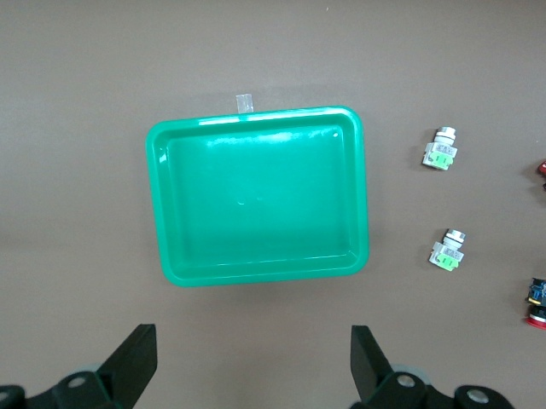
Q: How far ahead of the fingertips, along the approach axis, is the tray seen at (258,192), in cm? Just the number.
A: 38.6
